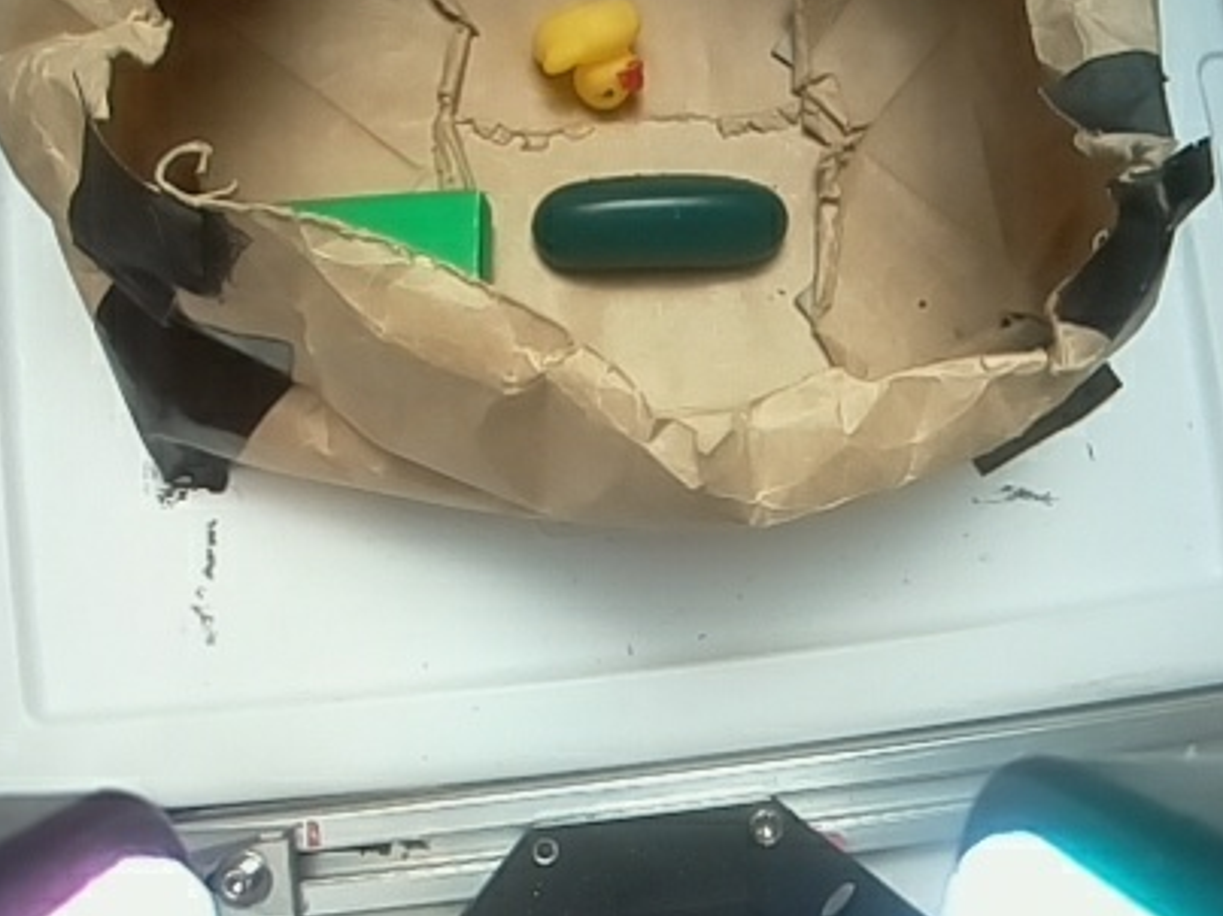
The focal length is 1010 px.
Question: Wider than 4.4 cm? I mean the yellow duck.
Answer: No

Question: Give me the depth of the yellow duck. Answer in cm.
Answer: Around 29 cm.

